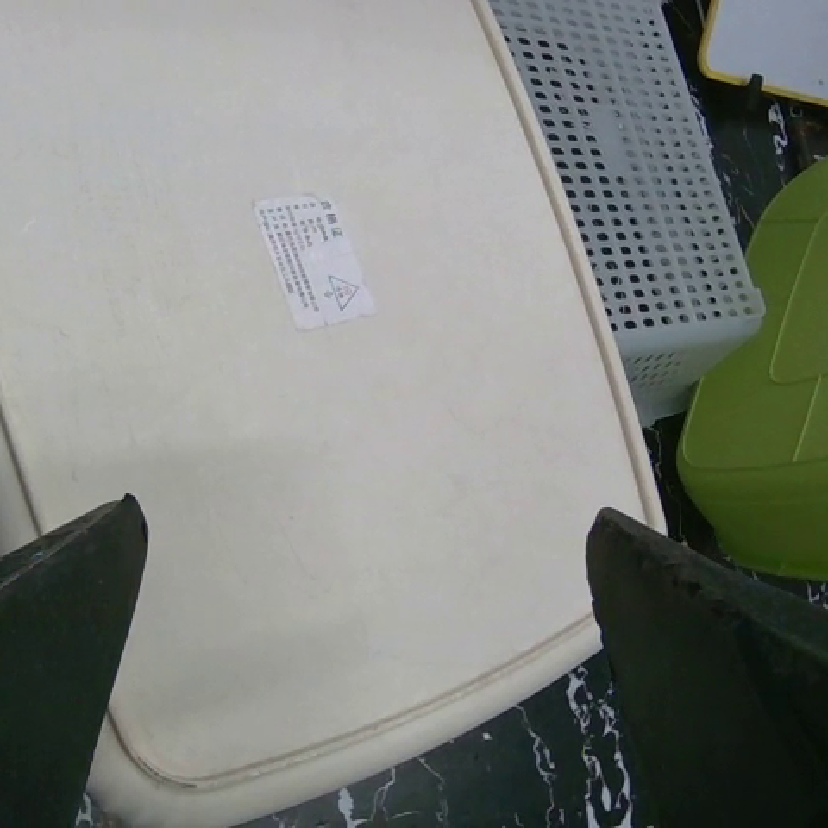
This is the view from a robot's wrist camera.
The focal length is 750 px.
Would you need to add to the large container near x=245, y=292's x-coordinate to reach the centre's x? yes
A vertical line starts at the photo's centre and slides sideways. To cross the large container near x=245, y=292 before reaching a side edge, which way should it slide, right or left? left
